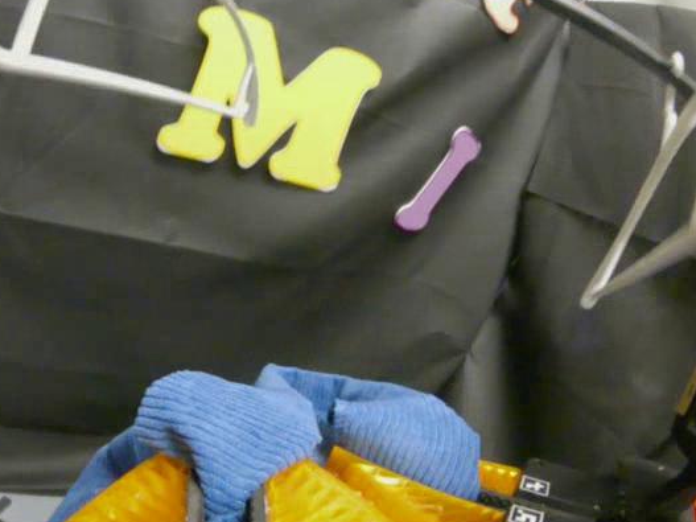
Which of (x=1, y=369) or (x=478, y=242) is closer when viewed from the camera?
(x=1, y=369)

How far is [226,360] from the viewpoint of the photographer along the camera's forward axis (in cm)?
84.6

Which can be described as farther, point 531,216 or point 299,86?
point 531,216

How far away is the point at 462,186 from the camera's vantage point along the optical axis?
3.106 feet

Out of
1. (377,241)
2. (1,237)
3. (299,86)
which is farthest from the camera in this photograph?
(377,241)

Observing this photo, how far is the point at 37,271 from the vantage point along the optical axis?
1.818ft

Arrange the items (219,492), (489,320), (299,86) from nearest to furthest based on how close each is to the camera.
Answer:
1. (219,492)
2. (299,86)
3. (489,320)

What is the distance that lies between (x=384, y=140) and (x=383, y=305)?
0.407 m

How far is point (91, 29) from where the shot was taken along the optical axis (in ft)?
1.459

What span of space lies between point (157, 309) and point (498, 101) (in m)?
0.907

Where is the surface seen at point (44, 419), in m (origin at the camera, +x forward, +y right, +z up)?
(0.683, -0.632, -0.409)

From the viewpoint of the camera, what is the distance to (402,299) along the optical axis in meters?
0.968

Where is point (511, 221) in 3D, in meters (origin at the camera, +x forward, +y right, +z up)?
(1.005, 0.418, 0.108)

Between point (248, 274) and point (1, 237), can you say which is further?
point (248, 274)

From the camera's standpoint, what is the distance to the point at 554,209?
37.82 inches

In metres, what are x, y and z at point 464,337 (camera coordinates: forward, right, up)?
(1.092, 0.320, -0.226)

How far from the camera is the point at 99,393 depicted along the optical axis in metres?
0.734

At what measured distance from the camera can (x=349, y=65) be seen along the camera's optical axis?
681mm

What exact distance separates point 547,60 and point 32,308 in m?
1.362

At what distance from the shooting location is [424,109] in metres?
0.830

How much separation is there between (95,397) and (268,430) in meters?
0.830

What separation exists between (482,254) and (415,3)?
653mm

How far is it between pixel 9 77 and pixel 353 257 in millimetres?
728
